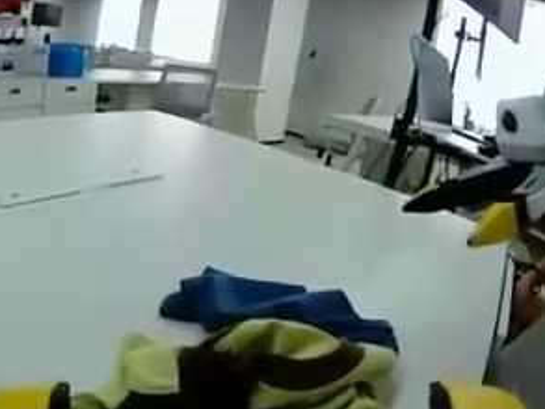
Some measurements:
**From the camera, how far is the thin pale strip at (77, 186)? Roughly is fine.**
55 centimeters

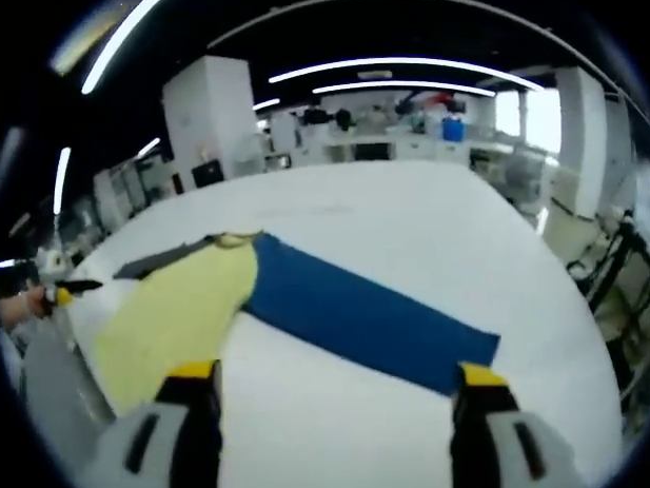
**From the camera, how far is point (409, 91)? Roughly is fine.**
493 centimeters

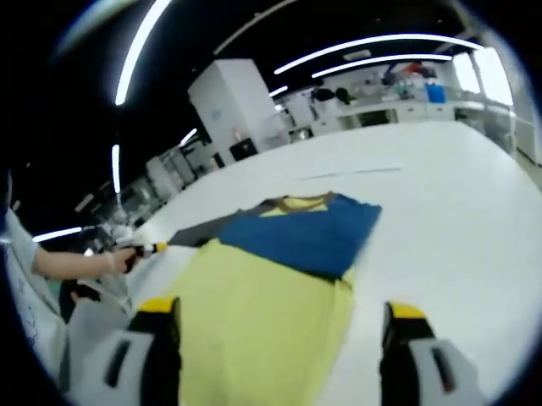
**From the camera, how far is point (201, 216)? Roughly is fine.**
63 centimeters

